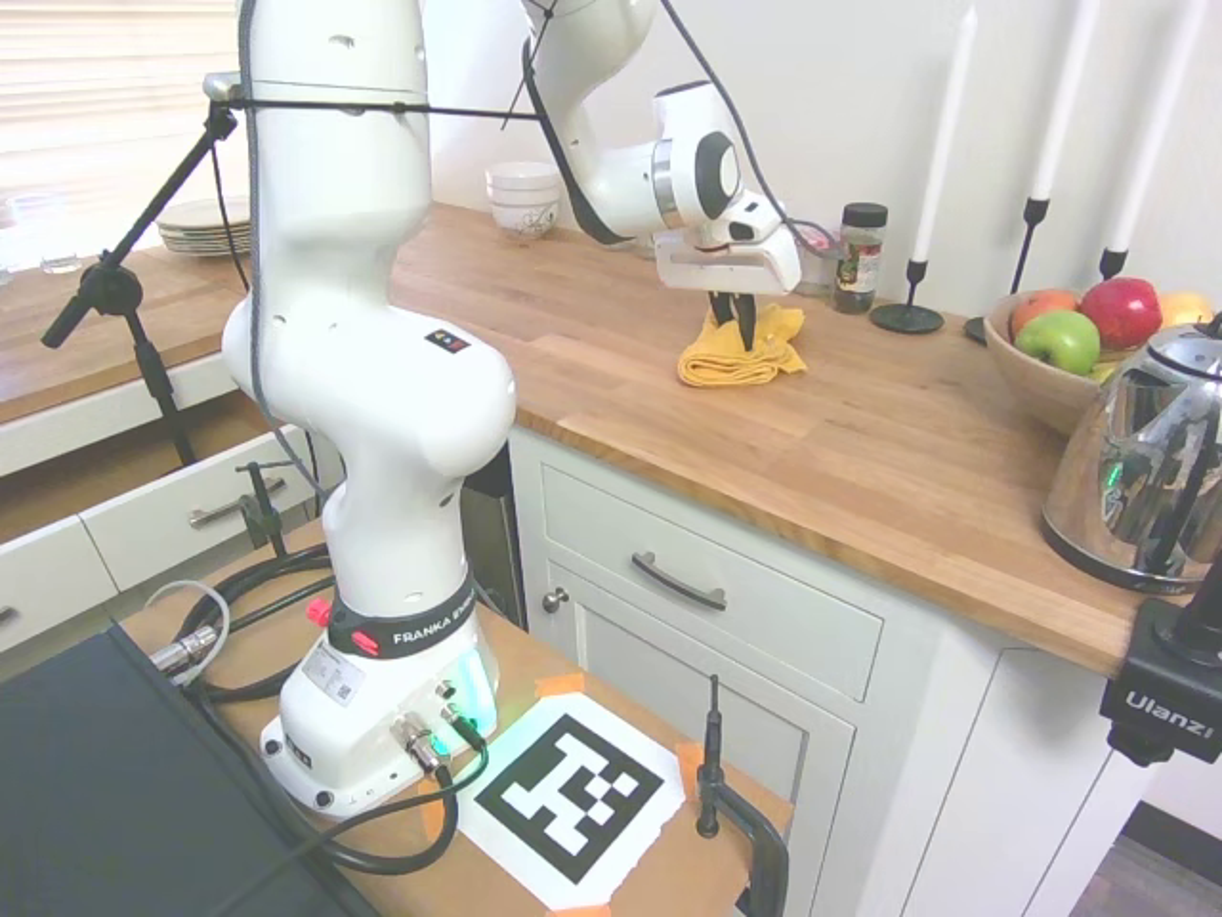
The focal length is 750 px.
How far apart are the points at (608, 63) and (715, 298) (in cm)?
41.0
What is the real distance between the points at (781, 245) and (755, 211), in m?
0.051
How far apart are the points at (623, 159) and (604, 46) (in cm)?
18.9
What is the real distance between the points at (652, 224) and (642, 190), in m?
0.040
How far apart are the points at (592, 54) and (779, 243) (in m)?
0.347
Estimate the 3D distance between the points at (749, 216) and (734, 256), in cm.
6.3
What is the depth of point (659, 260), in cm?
100.4
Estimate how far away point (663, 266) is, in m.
1.006
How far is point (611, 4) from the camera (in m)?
0.582
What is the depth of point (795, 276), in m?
0.905
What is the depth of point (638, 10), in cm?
59.8
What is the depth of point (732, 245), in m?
0.899
